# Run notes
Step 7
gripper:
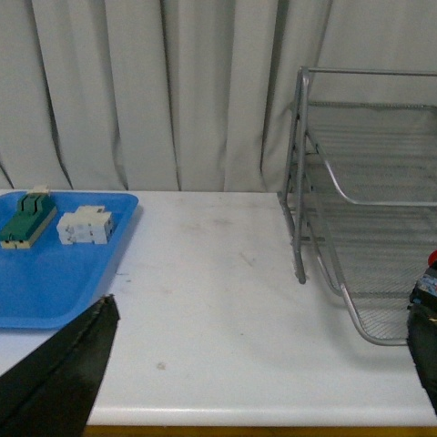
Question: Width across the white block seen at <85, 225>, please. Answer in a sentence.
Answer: I'd put it at 3.3 in.

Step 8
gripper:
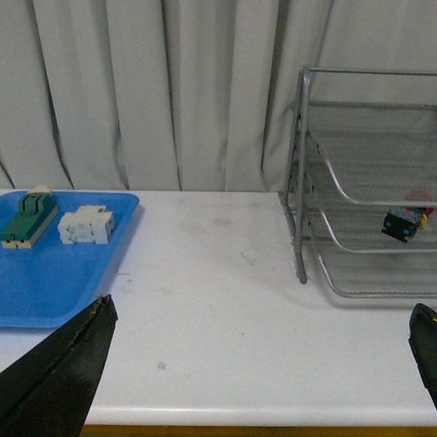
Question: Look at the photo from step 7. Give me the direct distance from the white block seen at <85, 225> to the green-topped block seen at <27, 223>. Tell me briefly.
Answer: Straight line: 4.0 in.

